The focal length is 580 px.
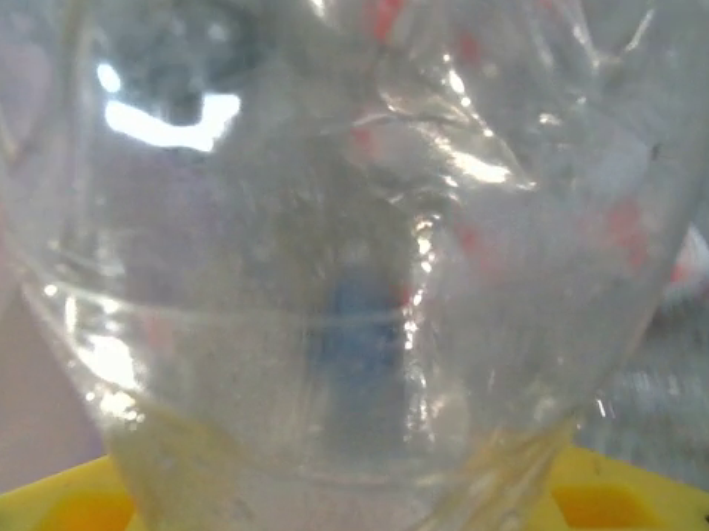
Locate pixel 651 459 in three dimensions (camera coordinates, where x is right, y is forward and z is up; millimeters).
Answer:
(176, 351, -114)

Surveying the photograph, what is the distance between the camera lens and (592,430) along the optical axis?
369 millimetres

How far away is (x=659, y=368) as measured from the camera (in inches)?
14.64

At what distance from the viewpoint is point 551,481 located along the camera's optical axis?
0.07 m

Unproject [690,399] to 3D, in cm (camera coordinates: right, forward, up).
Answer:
(20.4, 35.8, -8.1)

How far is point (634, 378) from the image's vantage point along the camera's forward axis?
14.74 inches

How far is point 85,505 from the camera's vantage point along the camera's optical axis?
0.224 ft

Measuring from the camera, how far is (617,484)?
0.232 feet

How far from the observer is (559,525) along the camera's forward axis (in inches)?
2.56

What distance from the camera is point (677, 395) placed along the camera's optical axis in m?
0.36

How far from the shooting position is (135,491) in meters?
0.07

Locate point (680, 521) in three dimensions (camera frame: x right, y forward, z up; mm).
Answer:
(35, 64, -27)

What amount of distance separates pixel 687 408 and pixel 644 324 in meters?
0.06
